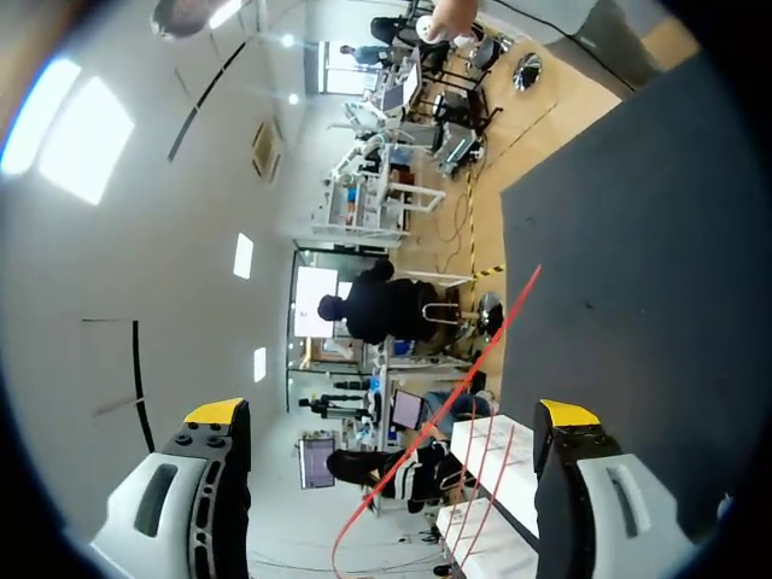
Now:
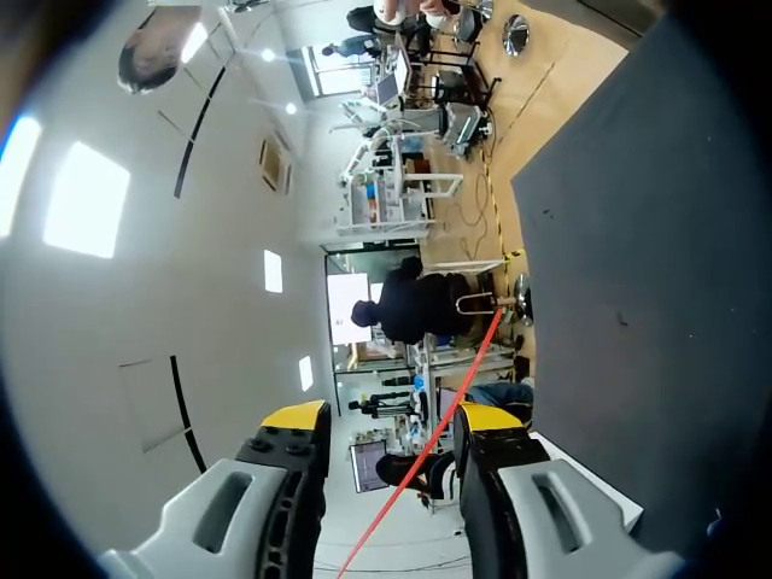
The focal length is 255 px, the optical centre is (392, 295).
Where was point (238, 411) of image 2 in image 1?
[190, 391]
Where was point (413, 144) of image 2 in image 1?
[402, 156]
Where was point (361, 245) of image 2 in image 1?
[331, 246]
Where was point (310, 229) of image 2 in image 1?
[286, 222]
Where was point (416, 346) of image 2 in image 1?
[376, 348]
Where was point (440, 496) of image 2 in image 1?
[392, 496]
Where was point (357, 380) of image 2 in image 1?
[309, 379]
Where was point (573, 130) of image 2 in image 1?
[561, 157]
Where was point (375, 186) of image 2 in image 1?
[357, 190]
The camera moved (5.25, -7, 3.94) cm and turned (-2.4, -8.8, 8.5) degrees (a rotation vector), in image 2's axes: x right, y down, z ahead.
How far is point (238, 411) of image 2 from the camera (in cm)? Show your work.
Same point in image 1: (190, 391)
Lens distortion: too large to triangulate
Depth by eye ≈ 216.0 cm
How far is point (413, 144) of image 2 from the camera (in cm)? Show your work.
Same point in image 1: (402, 156)
Lens distortion: too large to triangulate
Depth by eye ≈ 444.3 cm
